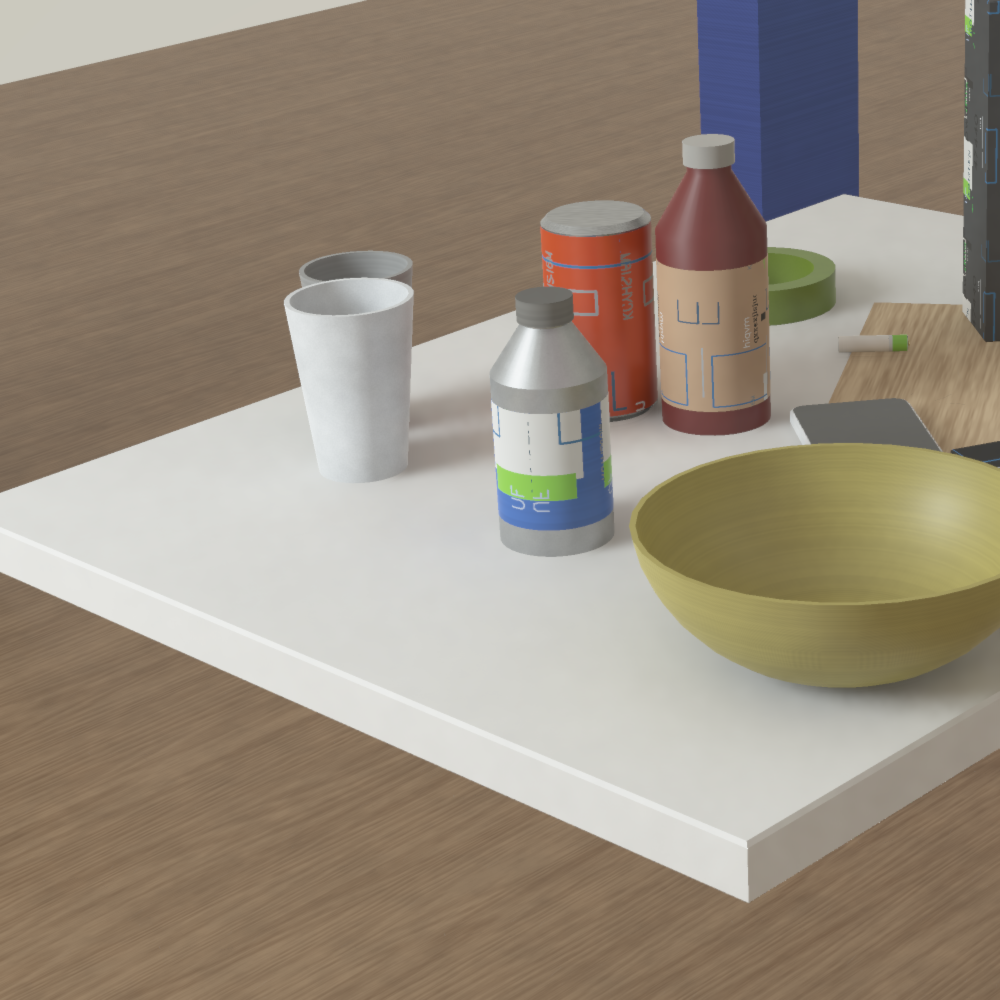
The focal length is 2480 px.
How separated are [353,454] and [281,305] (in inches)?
116.21

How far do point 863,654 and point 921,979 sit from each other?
125.8cm

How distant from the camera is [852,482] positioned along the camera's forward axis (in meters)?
1.25

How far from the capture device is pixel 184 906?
2471 millimetres

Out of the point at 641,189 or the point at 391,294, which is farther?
the point at 641,189

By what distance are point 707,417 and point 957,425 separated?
0.15m

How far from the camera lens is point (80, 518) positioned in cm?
140.2

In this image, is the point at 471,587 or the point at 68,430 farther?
the point at 68,430

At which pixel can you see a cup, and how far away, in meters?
[355, 373], 1.394 meters

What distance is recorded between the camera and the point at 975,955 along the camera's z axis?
7.555ft

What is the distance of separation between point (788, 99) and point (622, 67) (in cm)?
250.6

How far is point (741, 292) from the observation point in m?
1.43

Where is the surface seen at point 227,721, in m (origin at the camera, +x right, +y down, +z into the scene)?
(-0.313, 0.254, 2.846)

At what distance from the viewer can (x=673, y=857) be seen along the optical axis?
3.466 ft

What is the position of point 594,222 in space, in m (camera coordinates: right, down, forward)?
(0.056, -0.163, 1.459)

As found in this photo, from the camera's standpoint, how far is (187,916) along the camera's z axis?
8.047 feet

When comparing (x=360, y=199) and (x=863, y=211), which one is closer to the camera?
(x=863, y=211)

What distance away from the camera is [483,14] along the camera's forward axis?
22.000 feet
